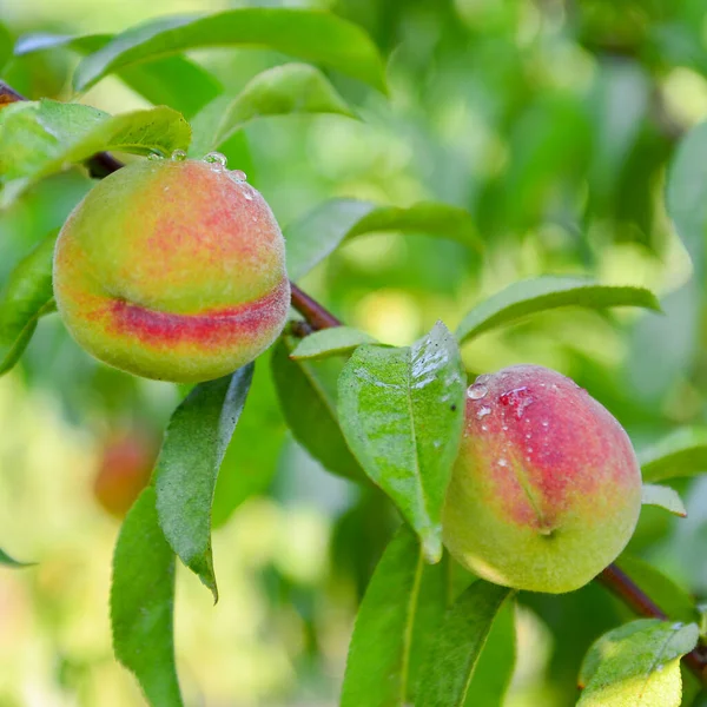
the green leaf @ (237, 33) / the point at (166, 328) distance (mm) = 111
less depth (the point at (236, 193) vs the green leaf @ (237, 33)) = point at (236, 193)
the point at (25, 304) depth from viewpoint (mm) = 368
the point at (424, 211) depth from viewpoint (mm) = 425
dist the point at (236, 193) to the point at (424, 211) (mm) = 104
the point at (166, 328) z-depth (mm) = 326
